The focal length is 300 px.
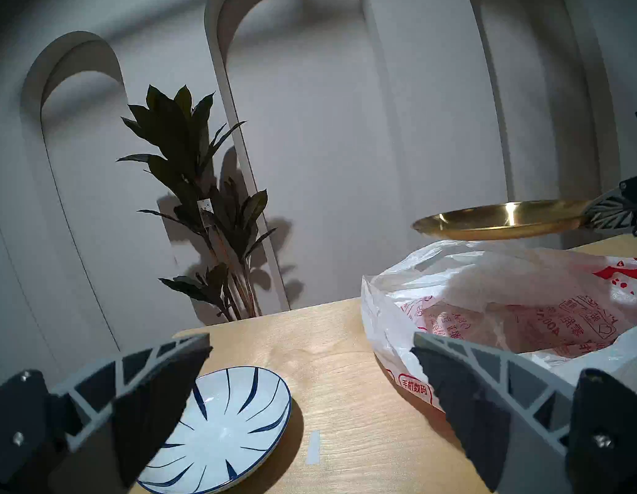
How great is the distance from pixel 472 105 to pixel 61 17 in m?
2.329

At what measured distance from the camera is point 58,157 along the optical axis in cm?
165.2

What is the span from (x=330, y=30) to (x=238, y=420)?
5.837ft

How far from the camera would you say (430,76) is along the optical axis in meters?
1.361

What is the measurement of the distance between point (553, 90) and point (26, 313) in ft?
11.989

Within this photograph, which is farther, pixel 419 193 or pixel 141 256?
pixel 141 256

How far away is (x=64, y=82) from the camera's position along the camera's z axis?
153.2 centimetres

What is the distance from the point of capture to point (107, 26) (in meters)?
1.313

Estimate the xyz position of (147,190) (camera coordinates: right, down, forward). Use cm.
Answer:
(-100.3, -33.5, 168.5)

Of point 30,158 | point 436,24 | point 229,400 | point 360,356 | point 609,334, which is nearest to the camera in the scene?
point 609,334

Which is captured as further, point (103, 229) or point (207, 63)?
point (103, 229)

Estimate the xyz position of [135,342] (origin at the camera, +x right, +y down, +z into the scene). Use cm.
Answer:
(-128.5, 66.6, 196.1)

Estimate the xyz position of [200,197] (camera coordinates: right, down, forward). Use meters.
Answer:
(-0.545, -0.232, 1.358)

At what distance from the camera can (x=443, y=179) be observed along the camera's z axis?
4.842ft

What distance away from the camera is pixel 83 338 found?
1.788m

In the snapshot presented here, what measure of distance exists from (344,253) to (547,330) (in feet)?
4.715

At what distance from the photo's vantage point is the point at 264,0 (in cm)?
145.6

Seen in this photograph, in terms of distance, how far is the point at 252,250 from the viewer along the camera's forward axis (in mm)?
1573

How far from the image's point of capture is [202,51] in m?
1.352

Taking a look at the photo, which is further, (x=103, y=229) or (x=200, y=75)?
(x=103, y=229)

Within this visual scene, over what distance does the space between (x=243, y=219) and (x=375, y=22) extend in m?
1.142

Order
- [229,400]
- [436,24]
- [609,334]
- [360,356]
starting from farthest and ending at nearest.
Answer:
[436,24], [360,356], [229,400], [609,334]

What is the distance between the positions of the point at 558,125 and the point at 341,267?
61.28 inches
